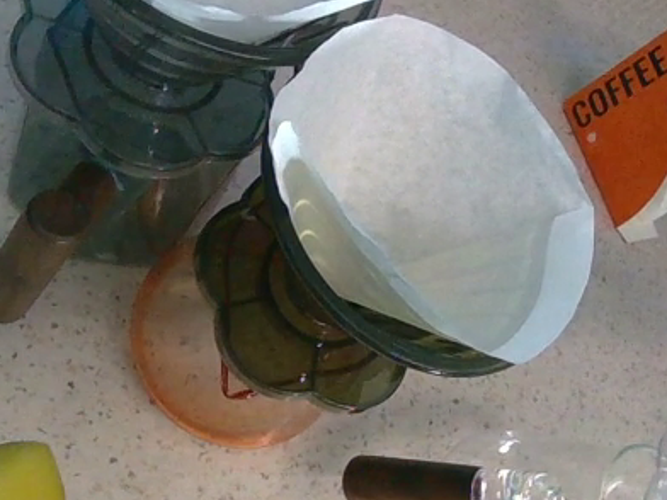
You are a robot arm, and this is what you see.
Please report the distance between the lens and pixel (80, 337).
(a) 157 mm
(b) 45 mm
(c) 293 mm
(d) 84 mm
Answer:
(c) 293 mm
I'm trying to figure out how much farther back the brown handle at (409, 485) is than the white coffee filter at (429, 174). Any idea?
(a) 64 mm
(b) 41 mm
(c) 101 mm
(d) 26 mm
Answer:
(b) 41 mm
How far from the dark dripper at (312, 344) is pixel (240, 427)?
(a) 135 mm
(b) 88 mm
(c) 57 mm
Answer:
(b) 88 mm
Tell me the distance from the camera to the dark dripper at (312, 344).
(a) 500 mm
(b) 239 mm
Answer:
(b) 239 mm
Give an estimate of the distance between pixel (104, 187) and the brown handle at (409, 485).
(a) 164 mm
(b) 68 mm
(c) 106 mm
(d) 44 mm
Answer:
(a) 164 mm
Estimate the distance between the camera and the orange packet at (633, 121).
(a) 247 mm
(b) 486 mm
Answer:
(b) 486 mm
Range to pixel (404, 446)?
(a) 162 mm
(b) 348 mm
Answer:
(b) 348 mm
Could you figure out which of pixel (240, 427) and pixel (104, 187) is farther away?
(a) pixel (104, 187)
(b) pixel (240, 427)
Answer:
(b) pixel (240, 427)
